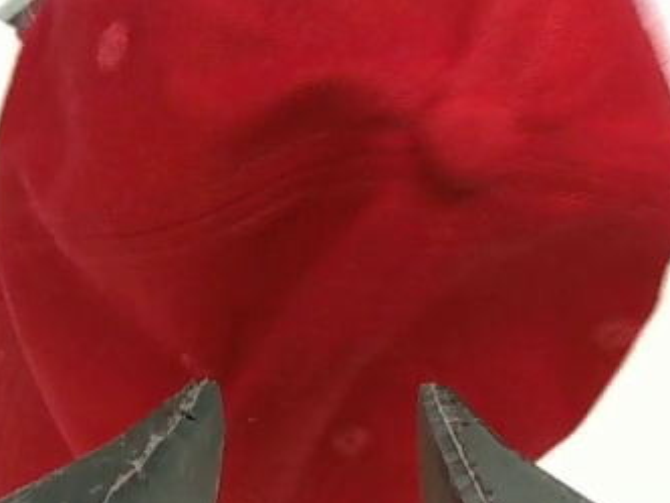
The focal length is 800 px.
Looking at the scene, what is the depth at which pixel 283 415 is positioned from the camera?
0.162m

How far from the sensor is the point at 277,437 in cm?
16.4

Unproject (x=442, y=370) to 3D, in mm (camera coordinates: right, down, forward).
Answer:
(22, 25, 162)

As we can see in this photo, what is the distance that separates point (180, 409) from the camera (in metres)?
0.127

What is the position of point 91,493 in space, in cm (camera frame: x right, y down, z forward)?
(-2.8, 2.8, 9.0)

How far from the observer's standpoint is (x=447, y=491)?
105 millimetres

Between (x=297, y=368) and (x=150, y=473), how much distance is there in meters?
0.060

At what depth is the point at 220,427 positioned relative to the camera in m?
0.155

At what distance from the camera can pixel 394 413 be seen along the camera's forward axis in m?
0.163

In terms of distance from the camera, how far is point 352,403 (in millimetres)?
161

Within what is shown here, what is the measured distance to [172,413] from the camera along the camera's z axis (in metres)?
0.124

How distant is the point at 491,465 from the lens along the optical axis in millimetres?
99

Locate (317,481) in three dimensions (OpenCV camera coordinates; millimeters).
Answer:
(-4, 50, 168)
